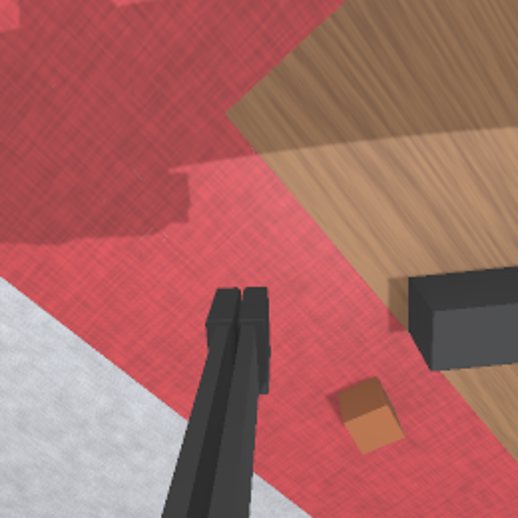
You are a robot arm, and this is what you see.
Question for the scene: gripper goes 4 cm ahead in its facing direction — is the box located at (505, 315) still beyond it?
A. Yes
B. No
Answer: A. Yes
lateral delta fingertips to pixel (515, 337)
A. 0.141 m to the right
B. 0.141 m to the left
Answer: A. 0.141 m to the right
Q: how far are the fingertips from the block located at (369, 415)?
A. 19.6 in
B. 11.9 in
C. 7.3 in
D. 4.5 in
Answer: C. 7.3 in
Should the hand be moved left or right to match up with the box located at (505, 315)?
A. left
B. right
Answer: B. right
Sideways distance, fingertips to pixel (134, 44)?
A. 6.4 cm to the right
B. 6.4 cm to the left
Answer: B. 6.4 cm to the left
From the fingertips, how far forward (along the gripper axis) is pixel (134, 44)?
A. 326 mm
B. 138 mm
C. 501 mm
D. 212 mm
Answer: B. 138 mm
